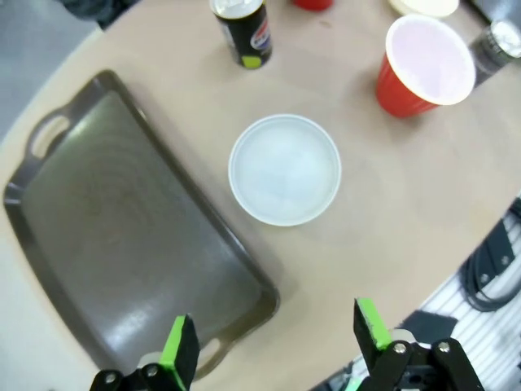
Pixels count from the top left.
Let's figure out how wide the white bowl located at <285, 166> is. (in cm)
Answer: The white bowl located at <285, 166> is roughly 12.8 centimeters across.
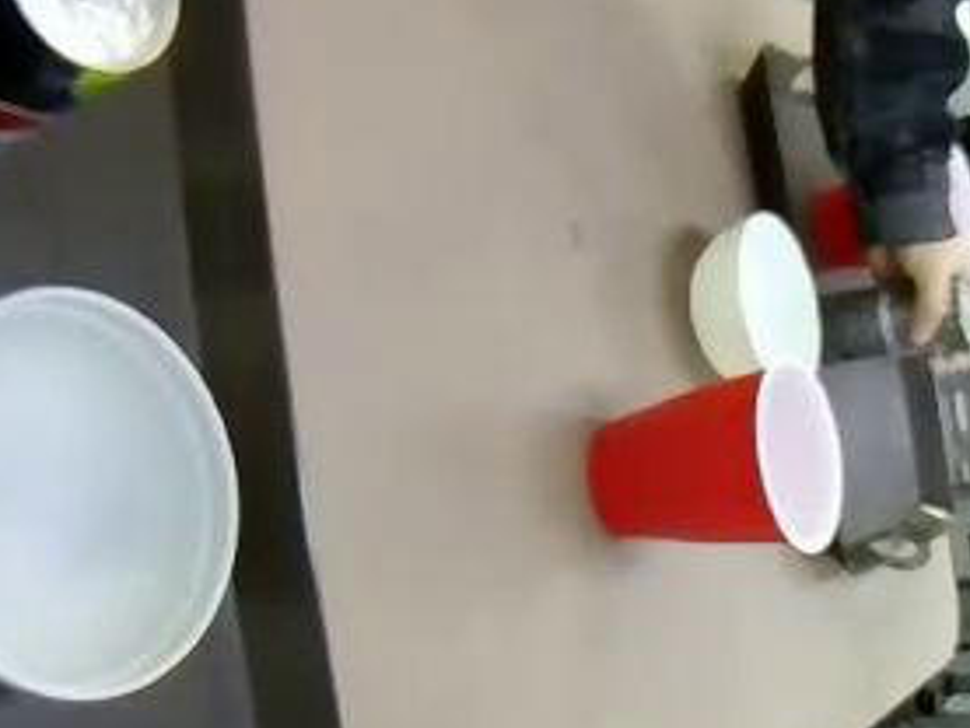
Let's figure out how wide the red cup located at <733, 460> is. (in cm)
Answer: The red cup located at <733, 460> is roughly 7.8 centimeters across.
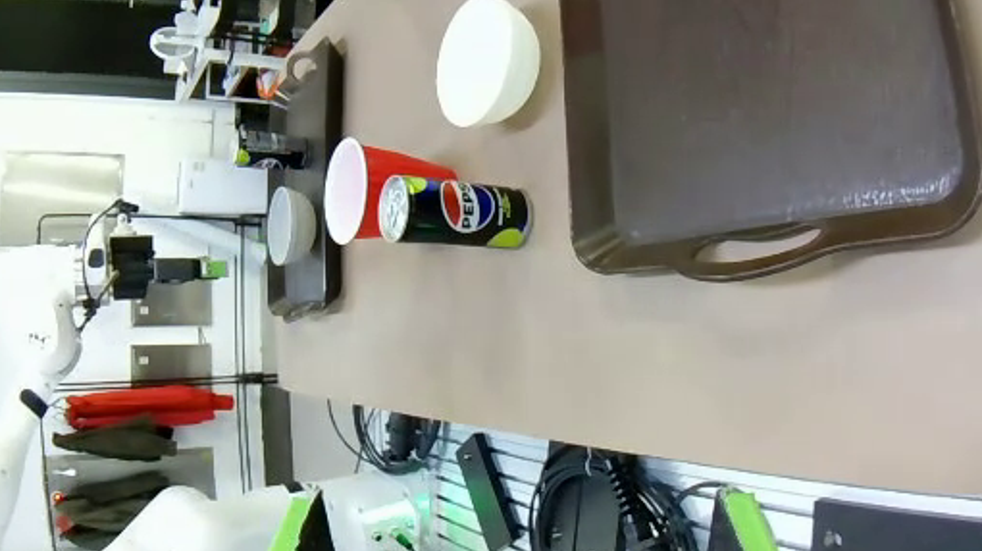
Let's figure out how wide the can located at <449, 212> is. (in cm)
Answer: The can located at <449, 212> is roughly 4.8 centimeters across.
